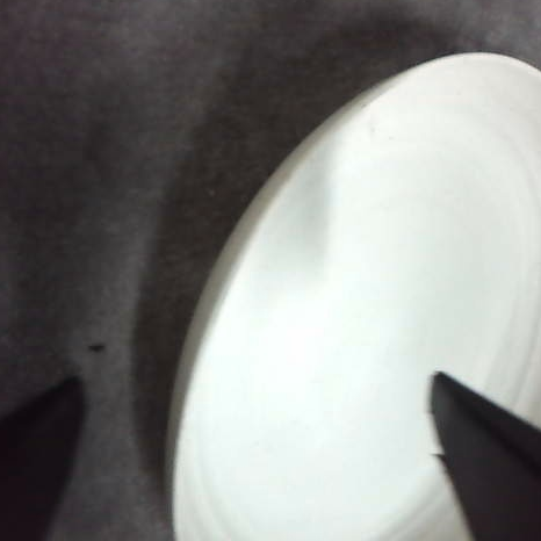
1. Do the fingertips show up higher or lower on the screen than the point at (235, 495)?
higher
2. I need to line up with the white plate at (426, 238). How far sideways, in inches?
2.3 to the right
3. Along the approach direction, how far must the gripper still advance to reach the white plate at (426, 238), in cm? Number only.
7.5
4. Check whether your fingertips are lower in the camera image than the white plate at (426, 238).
yes
